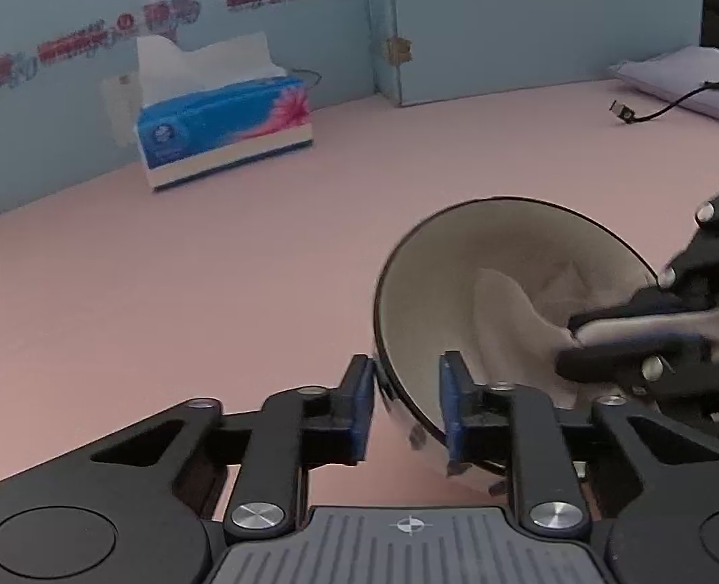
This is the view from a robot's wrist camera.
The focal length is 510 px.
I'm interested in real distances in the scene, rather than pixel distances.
The distance of the spot at (71,478) from the spot at (442,190) is about 0.33 meters.
In camera coordinates, the spot at (19,406) has a depth of 0.24 meters.
The distance from the spot at (478,537) to the spot at (437,396) is 0.10 meters.
